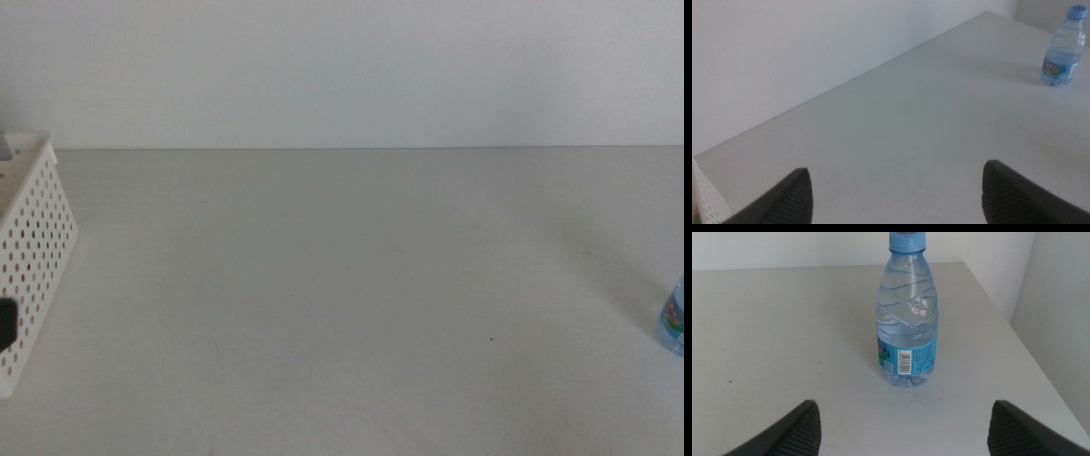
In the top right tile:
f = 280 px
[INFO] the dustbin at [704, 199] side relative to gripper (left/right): left
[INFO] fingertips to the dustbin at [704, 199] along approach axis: 20.3 centimetres
